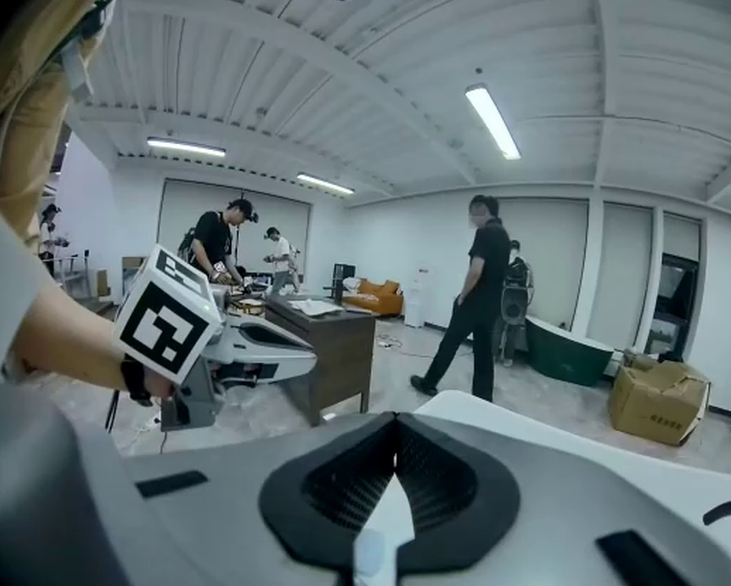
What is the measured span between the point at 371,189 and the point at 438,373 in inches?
173.12

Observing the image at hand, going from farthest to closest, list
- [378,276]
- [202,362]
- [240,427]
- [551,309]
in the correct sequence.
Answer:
[378,276]
[551,309]
[240,427]
[202,362]

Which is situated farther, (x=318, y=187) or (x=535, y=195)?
(x=318, y=187)

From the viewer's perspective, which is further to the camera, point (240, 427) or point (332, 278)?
point (332, 278)

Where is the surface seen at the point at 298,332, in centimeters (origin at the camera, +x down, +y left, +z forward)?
(21.0, 36.8, 114.3)

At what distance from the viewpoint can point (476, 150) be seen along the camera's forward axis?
234.9cm

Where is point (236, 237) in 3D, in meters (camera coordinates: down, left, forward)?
(-1.246, 2.900, 4.496)

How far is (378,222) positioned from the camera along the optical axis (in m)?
4.812

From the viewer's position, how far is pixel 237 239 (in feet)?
14.801

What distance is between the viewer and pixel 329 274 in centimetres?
569.3

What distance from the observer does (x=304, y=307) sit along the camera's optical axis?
3.853 ft

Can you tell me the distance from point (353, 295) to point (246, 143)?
3.234 meters

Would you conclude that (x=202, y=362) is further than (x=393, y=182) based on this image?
No

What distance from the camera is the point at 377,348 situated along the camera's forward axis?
2.648m

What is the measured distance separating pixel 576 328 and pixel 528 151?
2.451 m

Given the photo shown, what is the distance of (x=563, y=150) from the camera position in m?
1.628

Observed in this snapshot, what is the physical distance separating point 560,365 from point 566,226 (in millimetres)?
1967

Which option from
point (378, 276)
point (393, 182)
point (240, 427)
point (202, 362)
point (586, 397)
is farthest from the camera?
point (378, 276)

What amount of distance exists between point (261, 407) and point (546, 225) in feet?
13.047

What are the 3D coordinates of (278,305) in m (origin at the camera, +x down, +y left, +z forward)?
(0.076, 0.557, 1.346)

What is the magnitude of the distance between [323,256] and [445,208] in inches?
126.24

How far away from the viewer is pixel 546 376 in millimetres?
1897

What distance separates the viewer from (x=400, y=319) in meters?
4.167
